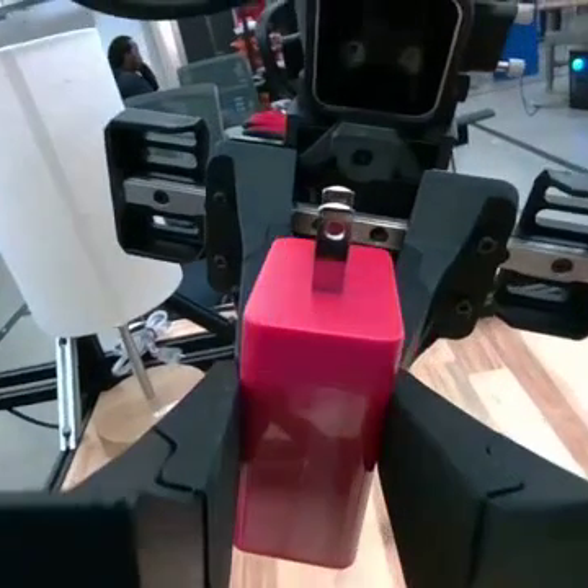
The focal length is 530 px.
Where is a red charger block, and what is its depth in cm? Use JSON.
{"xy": [320, 340], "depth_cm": 8.5}
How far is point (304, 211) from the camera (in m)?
0.185
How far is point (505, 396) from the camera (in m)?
0.544
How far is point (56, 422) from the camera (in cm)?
72.3
